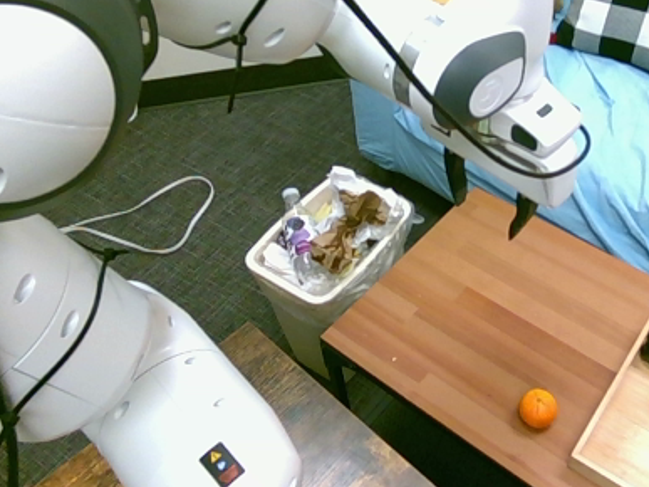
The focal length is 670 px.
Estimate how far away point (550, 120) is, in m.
0.673
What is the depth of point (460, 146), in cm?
78.7
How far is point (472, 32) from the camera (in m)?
0.564
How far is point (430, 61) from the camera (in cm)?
56.7
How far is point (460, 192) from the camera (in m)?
0.852
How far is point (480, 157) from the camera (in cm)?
77.0
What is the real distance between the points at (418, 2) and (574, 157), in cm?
23.4
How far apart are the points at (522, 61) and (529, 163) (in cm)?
14.4
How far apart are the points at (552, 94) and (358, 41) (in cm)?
21.4
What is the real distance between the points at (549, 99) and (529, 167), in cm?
7.5
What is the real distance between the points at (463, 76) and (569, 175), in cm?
20.7
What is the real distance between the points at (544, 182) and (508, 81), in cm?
15.3
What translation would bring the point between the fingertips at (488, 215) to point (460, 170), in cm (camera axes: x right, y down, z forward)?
-3.8, -5.6, -2.9
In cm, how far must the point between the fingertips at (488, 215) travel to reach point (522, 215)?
7.4
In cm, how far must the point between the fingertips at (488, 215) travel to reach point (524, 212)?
7.9
